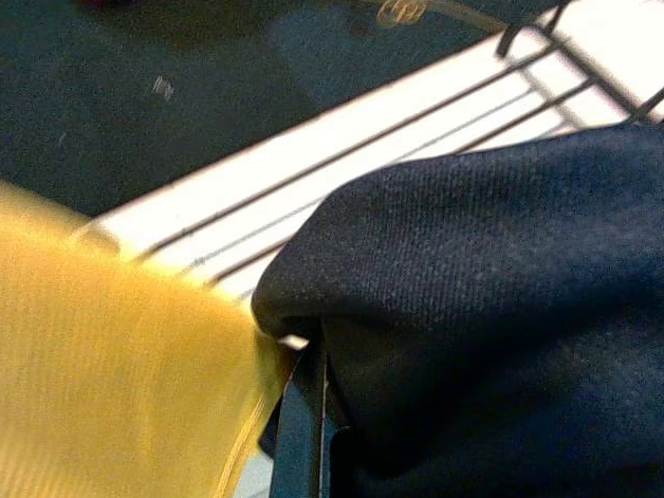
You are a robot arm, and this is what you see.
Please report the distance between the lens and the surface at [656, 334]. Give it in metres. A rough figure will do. Approximately 0.06m.
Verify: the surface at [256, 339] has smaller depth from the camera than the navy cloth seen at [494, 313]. No.
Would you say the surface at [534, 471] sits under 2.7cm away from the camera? No.
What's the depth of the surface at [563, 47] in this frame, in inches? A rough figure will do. Approximately 32in.
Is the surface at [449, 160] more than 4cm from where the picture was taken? Yes.
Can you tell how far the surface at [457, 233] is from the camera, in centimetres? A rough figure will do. Approximately 6cm.
